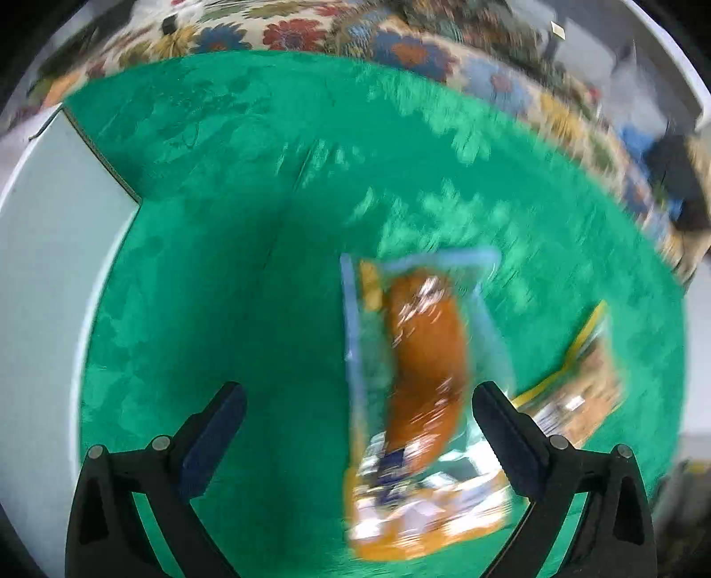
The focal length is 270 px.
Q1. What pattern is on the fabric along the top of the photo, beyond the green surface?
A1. It has a colourful floral pattern.

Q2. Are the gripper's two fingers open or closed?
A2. Open

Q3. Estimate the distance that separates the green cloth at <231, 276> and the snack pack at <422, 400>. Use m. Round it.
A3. 0.12

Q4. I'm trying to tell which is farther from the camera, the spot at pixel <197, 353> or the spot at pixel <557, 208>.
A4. spot at pixel <557, 208>

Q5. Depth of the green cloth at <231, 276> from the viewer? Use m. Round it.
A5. 0.13

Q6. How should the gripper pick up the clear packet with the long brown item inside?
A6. Grip it gently so the item inside isn't crushed and the wrapper isn't torn.

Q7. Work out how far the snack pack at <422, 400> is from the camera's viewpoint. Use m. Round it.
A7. 0.12

